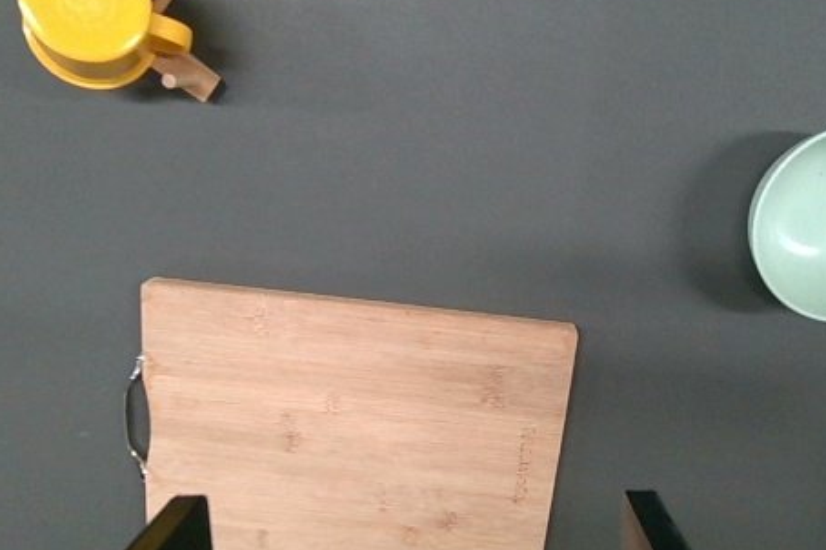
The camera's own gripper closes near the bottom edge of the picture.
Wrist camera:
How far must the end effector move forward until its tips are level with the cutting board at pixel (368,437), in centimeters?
roughly 38.0 cm
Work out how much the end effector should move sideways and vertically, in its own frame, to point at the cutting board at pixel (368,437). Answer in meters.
0.065 m to the left and 0.101 m down
